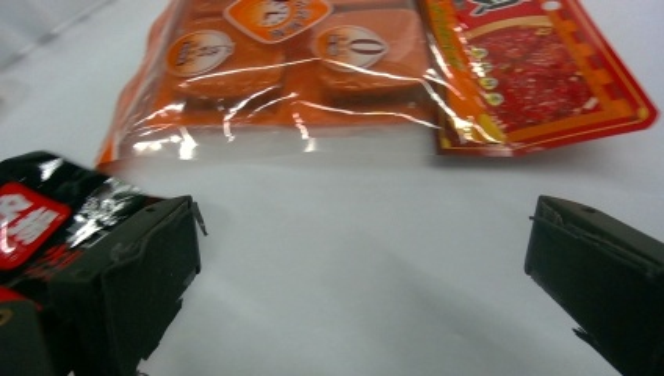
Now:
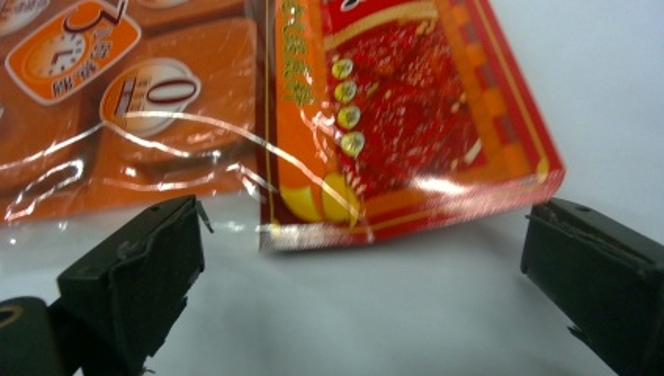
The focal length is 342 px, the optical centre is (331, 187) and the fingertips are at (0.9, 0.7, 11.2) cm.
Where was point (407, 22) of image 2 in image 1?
[528, 28]
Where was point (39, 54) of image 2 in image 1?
[252, 11]
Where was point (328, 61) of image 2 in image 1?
[467, 47]
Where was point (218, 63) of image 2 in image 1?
[396, 34]
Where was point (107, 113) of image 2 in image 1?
[322, 52]
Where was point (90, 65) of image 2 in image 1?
[296, 22]
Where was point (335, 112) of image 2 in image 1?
[478, 79]
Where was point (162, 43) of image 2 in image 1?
[350, 16]
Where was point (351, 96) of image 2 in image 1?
[488, 70]
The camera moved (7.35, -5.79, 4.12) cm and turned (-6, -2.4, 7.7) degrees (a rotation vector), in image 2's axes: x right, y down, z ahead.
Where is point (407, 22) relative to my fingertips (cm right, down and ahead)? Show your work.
Same point in image 1: (528, 28)
Lens distortion: small
With the camera's turn undone = (528, 28) rotated by (6, 2.4, -7.7) degrees = (533, -52)
Shift in x = 533 - 407 = 126 px
Pixels from centre = 533 - 331 = 202 px
Depth = (focal length * move right - pixels from centre * move ahead) / shift = (342 * 7.35 - 202 * 4.12) / 126 = (2513.7 - 832.24) / 126 = 1681.46 / 126 = 13.3 cm
Right of the camera = (x - centre x) * depth / focal length = (407 - 331) * 13.3 / 342 = 3.0 cm
Down from the camera = (y - centre y) * depth / focal length = (22 - 187) * 13.3 / 342 = -6.4 cm
Offset = (right, down, depth) - fingertips = (3.0, -6.4, 13.3) - (0.9, 0.7, 11.2) = (2.1, -7.1, 2.1) cm
Between the fingers? no
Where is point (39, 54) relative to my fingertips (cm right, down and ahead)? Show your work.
Same point in image 1: (252, 11)
Lens distortion: small
With the camera's turn undone = (252, 11) rotated by (6, 2.4, -7.7) degrees = (236, -23)
Shift in x = 236 - 39 = 197 px
Pixels from centre = 236 - 331 = -95 px
Depth = (focal length * move right - pixels from centre * move ahead) / shift = (342 * 7.35 - (-95) * 4.12) / 197 = (2513.7 - (-391.4)) / 197 = 2905.1 / 197 = 14.7 cm
Right of the camera ~ -12.7 cm
Down from the camera ~ -5.8 cm
Offset = (right, down, depth) - fingertips = (-12.7, -5.8, 14.7) - (0.9, 0.7, 11.2) = (-13.6, -6.5, 3.5) cm
Between the fingers? no
